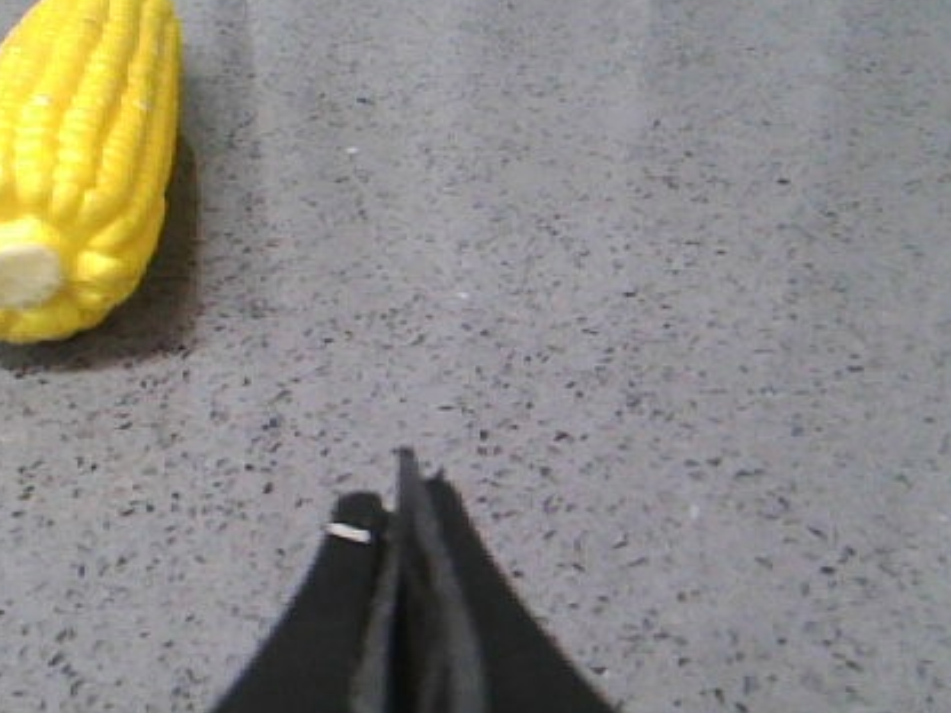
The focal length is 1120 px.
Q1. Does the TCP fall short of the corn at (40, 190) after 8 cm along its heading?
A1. Yes

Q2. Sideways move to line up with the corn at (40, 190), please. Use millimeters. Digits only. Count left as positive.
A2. +70

